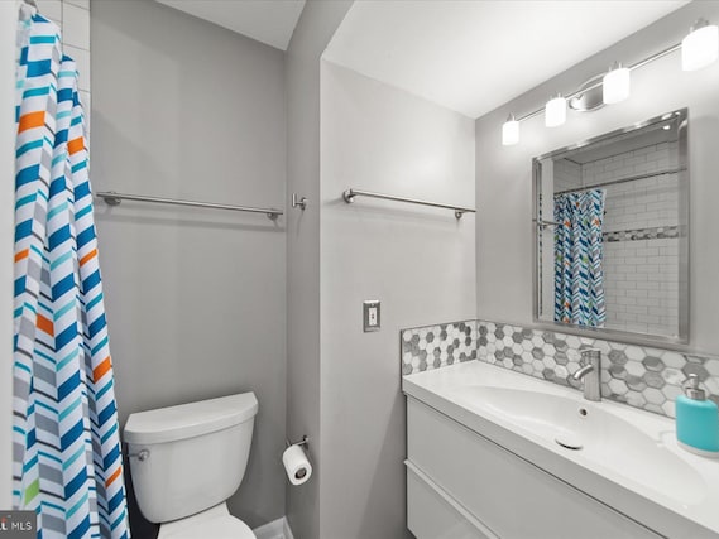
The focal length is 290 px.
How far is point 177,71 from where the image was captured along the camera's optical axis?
4.16 ft

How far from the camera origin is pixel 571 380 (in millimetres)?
1171

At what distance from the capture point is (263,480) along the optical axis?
55.4 inches

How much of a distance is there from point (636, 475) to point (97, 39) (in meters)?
2.23

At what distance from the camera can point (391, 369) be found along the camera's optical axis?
1260 millimetres

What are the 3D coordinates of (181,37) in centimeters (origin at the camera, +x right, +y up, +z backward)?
(-78, 102, -128)

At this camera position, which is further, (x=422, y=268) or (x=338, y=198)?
(x=422, y=268)

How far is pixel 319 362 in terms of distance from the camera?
110cm

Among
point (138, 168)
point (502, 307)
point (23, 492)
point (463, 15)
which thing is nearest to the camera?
point (23, 492)

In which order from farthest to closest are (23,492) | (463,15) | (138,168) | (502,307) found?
(502,307)
(138,168)
(463,15)
(23,492)

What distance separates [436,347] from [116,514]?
1.20m

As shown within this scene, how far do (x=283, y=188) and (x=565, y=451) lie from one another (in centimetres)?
146

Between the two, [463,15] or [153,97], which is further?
[153,97]

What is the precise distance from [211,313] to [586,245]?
1.60m

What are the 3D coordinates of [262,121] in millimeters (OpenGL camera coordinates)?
(-484, 732, -1451)

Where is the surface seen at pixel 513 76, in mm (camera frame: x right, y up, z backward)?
(654, 822, -1268)

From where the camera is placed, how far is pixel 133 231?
46.4 inches

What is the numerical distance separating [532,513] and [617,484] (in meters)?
0.26

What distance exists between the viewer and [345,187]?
1154 millimetres

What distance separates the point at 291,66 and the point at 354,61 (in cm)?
47

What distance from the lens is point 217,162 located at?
4.41 ft

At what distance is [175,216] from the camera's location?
4.12 feet
